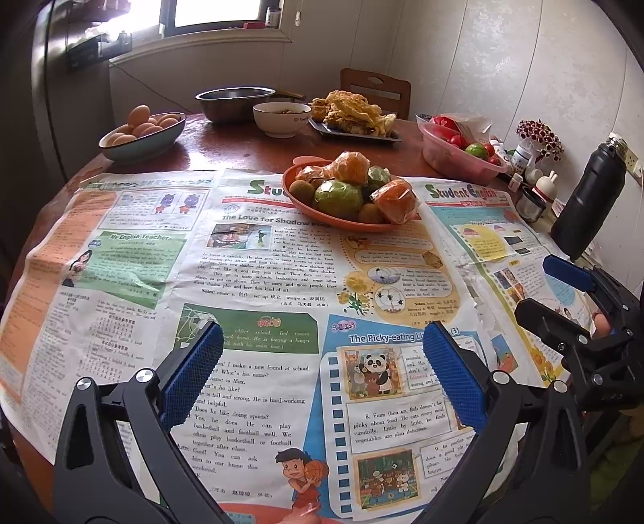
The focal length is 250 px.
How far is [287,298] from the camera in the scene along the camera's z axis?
7.57 inches

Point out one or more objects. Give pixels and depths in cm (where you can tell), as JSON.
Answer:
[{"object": "egg bowl", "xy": [141, 133], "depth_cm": 30.5}, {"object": "orange plate", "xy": [322, 216], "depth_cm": 23.2}, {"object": "black bottle", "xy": [588, 198]}]

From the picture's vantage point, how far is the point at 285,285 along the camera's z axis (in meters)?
0.20

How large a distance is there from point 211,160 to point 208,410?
13.71 inches

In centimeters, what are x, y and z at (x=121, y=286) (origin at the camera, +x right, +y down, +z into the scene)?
(-17.7, 2.5, 16.6)

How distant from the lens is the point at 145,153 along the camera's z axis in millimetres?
315

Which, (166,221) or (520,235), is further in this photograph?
(520,235)

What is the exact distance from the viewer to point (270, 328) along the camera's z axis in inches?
6.79

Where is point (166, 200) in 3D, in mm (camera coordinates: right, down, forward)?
(-190, -70, 254)

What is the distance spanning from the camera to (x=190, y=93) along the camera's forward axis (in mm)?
878

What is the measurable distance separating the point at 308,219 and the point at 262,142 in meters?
0.24

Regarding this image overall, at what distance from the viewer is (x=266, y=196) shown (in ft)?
0.92

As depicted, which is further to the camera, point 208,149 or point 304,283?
point 208,149

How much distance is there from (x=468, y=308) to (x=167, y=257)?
11.42 inches

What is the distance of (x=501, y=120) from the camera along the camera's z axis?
27.14 inches

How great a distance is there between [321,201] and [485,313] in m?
0.20

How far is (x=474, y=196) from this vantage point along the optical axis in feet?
1.23

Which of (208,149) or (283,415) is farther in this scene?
(208,149)
